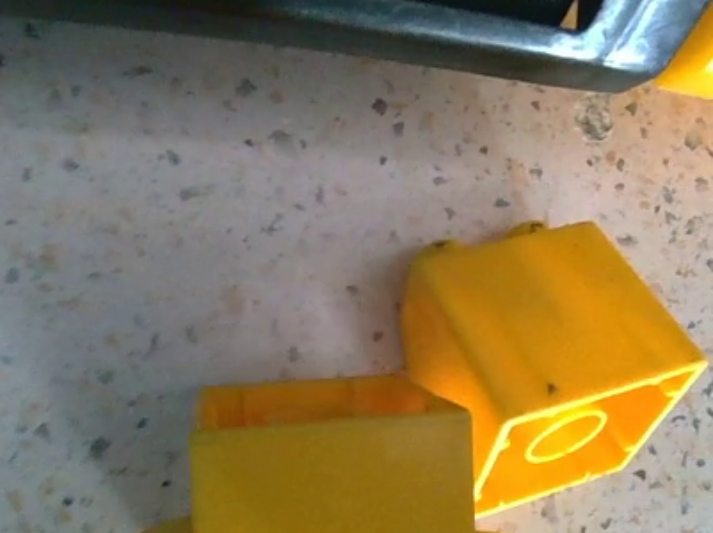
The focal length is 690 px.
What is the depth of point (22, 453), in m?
0.099
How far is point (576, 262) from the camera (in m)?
0.102
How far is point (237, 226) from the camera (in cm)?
10.6
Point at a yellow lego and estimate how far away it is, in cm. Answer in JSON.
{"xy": [532, 327], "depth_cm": 9.4}
